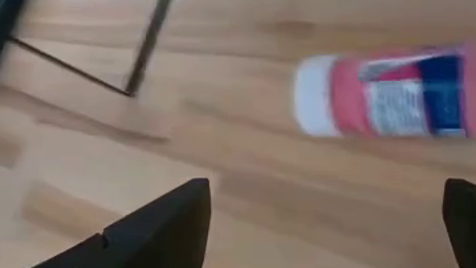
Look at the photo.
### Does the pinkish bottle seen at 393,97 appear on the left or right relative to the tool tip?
right

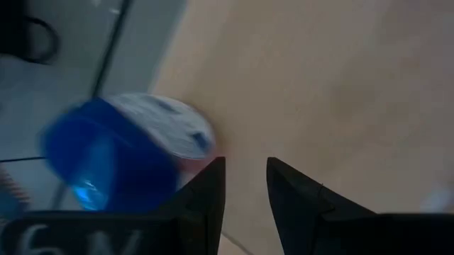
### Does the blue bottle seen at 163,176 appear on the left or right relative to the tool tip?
left

